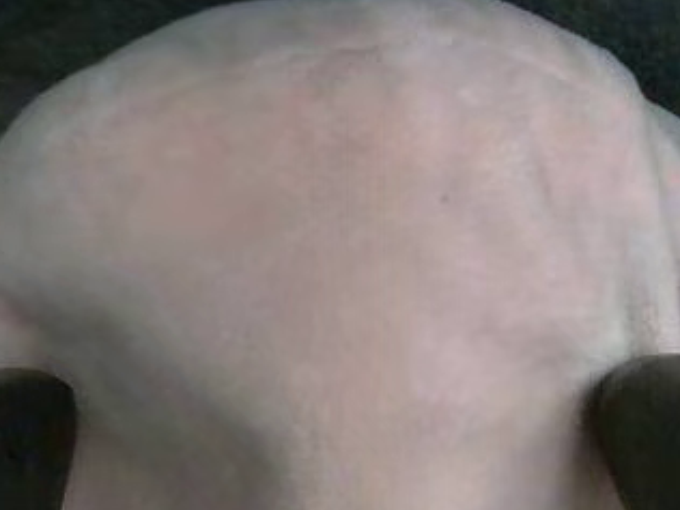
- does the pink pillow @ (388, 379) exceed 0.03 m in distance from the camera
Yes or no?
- Yes
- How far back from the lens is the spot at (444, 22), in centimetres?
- ~8.7 cm
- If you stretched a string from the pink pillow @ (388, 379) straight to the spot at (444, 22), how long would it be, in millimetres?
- ~35 mm
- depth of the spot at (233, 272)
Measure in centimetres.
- ~8.1 cm
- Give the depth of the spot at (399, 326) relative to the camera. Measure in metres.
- ~0.084 m
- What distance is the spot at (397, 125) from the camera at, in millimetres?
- ~84 mm
